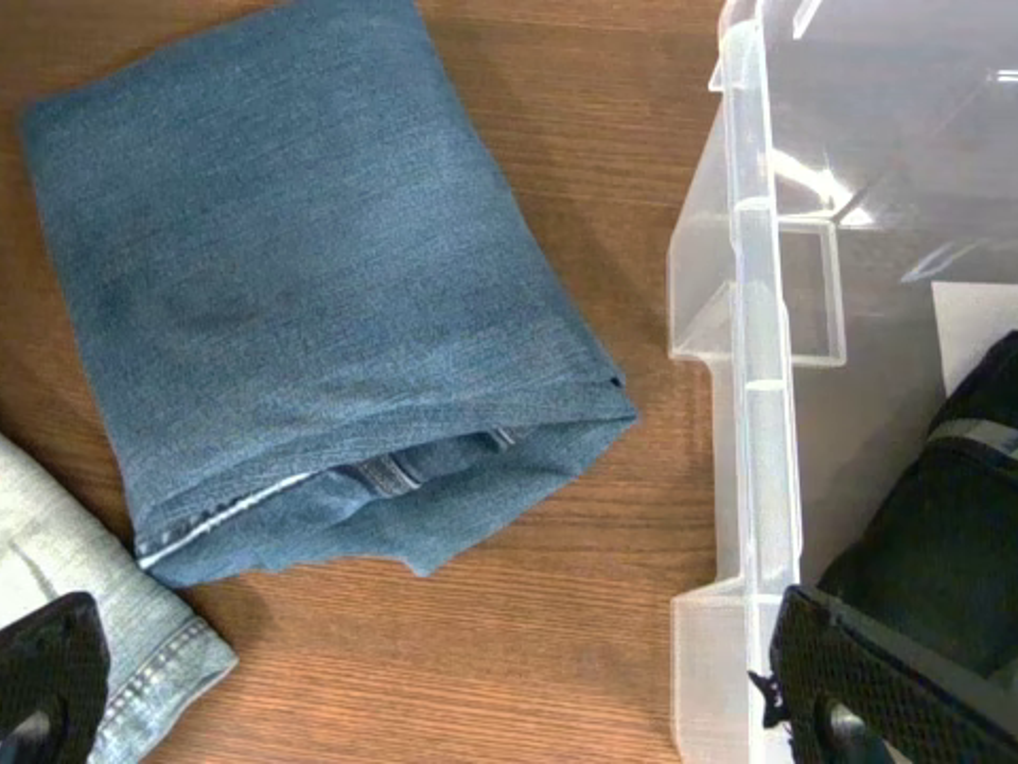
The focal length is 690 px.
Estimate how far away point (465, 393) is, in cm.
25.3
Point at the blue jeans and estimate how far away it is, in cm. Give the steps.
Position in the image: (355, 380)
Edge pixels: (91, 383), (524, 227)
Size in the image = sqrt((524 - 91)^2 + (383 - 227)^2) = 460 px
Actual size: about 18.3 cm
Distance from the camera = focal length * actual size / size in the image = 690 * 18.3 / 460 = 27.4 cm
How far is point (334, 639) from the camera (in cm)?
28.5
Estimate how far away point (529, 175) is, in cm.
34.4
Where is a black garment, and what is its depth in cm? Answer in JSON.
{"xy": [983, 561], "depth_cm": 24.0}
